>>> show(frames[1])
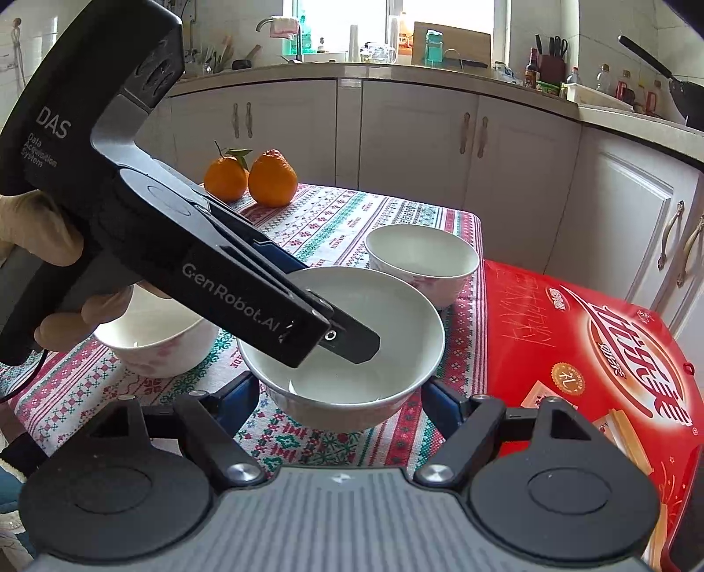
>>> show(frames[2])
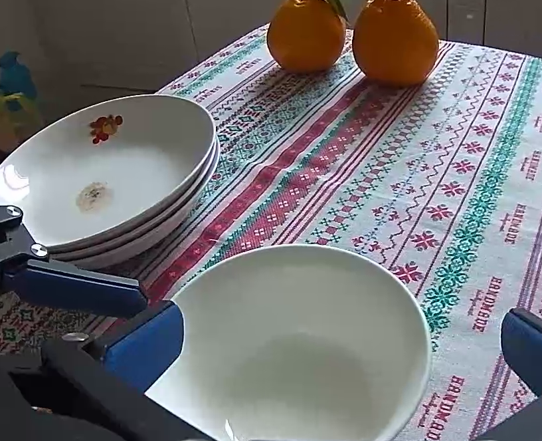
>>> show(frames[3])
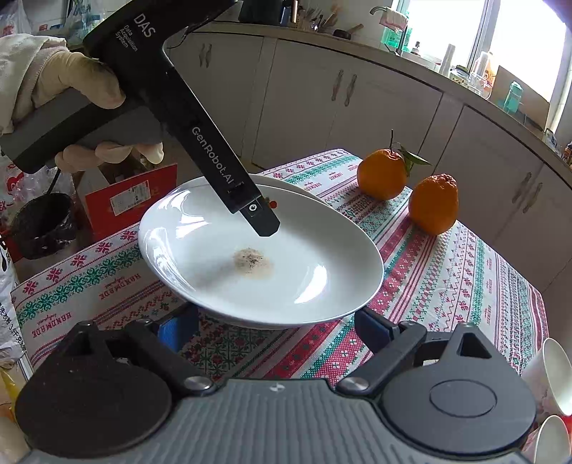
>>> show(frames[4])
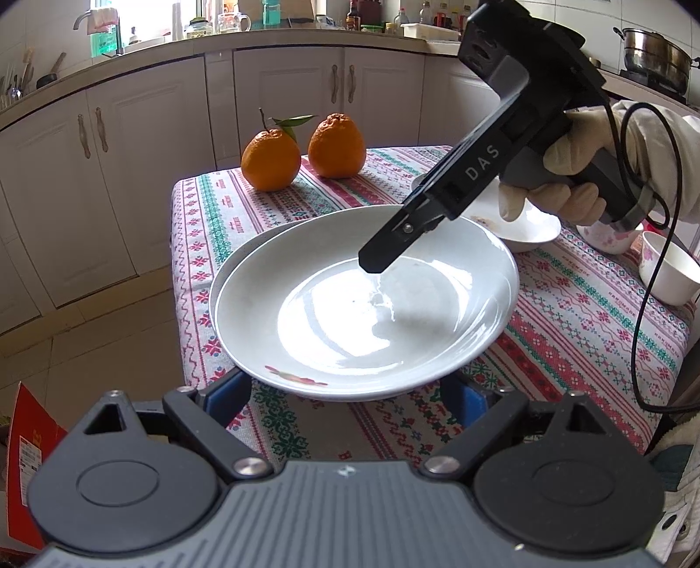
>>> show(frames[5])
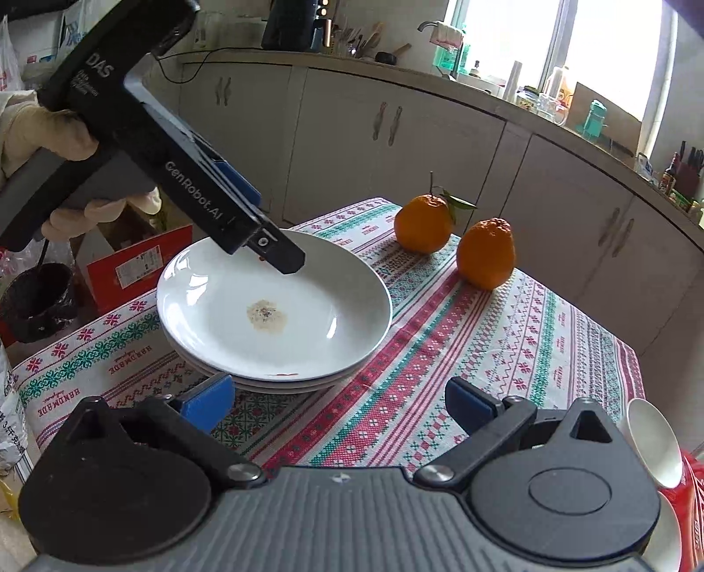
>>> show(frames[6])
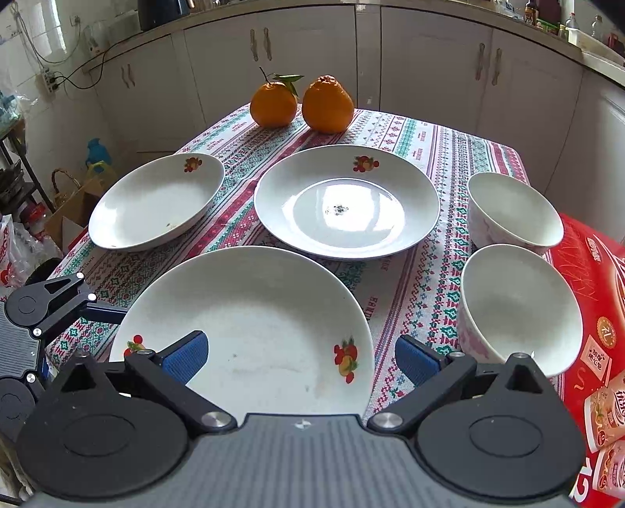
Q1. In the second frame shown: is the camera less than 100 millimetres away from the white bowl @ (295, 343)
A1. no

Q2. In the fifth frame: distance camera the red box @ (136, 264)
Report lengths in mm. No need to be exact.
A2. 681 millimetres

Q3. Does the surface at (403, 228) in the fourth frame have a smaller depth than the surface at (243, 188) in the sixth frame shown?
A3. yes

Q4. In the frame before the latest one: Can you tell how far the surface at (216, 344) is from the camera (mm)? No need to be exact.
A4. 231 millimetres

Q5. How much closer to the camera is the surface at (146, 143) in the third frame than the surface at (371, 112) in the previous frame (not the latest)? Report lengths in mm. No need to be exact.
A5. 831 millimetres

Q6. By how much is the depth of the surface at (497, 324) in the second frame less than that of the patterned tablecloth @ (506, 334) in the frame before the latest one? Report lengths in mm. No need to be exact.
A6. 109 millimetres

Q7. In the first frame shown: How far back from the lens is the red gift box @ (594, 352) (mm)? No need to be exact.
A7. 271 millimetres

